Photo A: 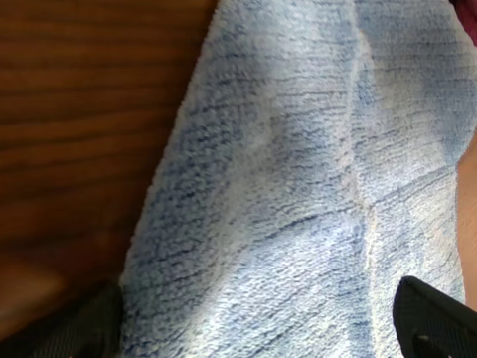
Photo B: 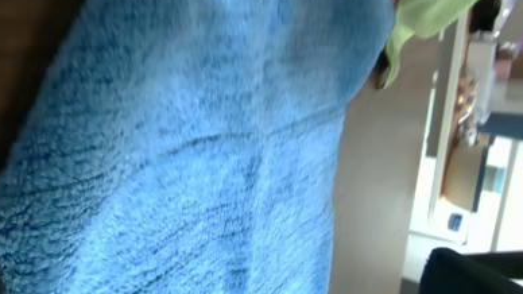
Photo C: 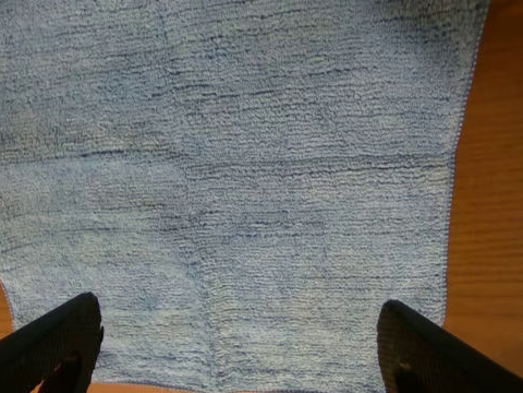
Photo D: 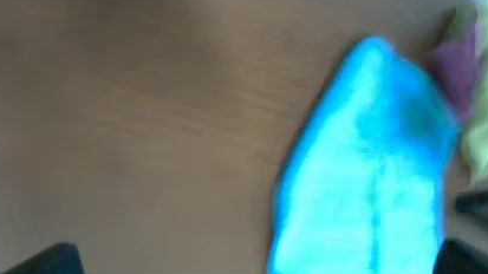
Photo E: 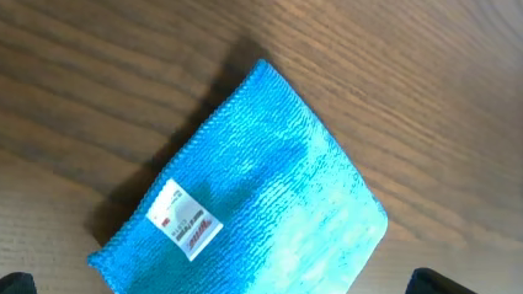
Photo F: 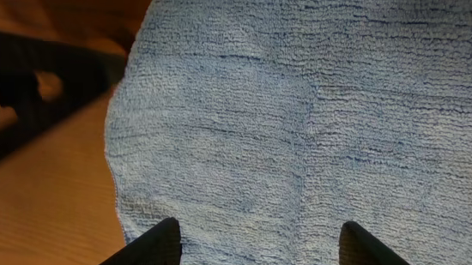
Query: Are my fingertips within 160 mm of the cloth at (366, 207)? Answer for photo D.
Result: No.
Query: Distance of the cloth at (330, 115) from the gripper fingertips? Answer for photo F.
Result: 104 mm.
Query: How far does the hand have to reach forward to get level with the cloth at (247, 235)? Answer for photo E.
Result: 69 mm.
